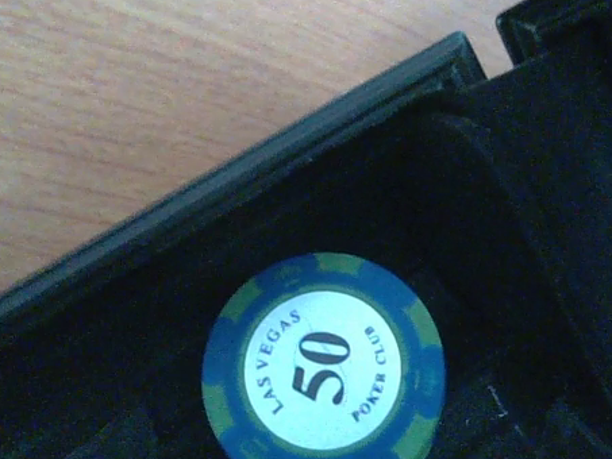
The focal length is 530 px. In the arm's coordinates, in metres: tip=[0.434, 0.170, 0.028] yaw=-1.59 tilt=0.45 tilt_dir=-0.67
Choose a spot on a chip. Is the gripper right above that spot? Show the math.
Chip: at (322, 384)
Spot straight below the gripper: (348, 422)
Gap right in the image: about -0.006 m
Gap up in the image: about 0.010 m
Image right, in the arm's axes = (cos(yaw), sin(yaw)) = (cos(-1.59), sin(-1.59)) = (-0.019, -1.000)
Image up, in the arm's axes = (-sin(yaw), cos(yaw)) = (1.000, -0.019)
Move = gap right * image right + gap up * image up = -0.006 * (-0.019, -1.000) + 0.010 * (1.000, -0.019) = (0.010, 0.006) m
Goal = tip + move = (0.434, 0.170) + (0.010, 0.006) = (0.444, 0.176) m
Length of the move = sqrt(0.010^2 + 0.006^2) = 0.012 m
Lined up (within 0.02 m)? 0.012 < 0.02, so yes
